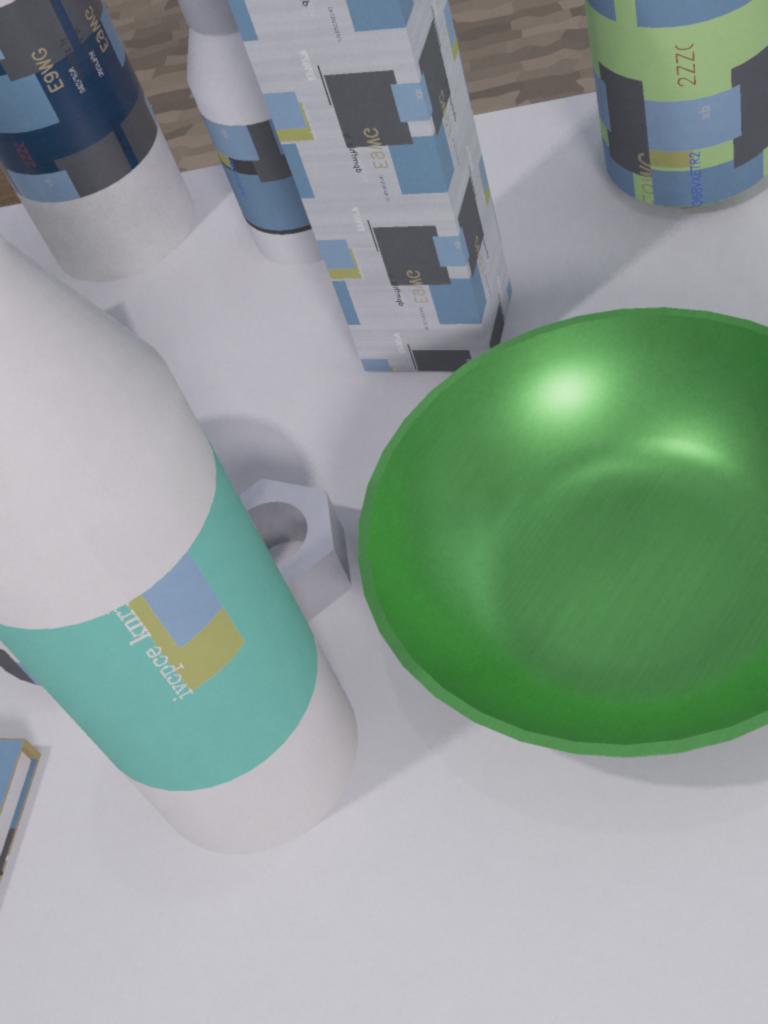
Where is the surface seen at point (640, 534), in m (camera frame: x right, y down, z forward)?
(0.073, 0.006, 0.362)

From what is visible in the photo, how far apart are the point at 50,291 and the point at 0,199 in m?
1.694

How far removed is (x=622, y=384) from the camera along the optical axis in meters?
0.377

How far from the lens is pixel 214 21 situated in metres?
0.404

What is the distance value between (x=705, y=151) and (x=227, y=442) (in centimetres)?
18.4

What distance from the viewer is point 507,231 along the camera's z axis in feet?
1.503

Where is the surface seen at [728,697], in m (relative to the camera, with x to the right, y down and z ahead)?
(0.086, 0.046, 0.319)

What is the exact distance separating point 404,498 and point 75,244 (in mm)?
199

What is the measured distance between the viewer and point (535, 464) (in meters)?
0.379

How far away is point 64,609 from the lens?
24.3cm

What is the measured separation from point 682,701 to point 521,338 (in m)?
0.116

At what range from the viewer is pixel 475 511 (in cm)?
37.2

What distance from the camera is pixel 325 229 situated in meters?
0.383

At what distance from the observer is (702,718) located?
0.313 m

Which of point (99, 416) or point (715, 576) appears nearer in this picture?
point (99, 416)

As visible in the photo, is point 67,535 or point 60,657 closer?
point 67,535

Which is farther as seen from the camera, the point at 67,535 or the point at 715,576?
the point at 715,576
